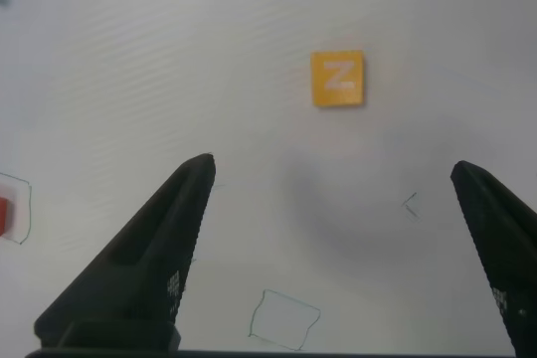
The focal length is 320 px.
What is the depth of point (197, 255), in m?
0.238
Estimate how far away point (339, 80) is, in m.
0.185
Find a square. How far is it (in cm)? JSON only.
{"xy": [337, 66], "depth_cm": 18.3}
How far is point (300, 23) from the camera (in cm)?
18.9
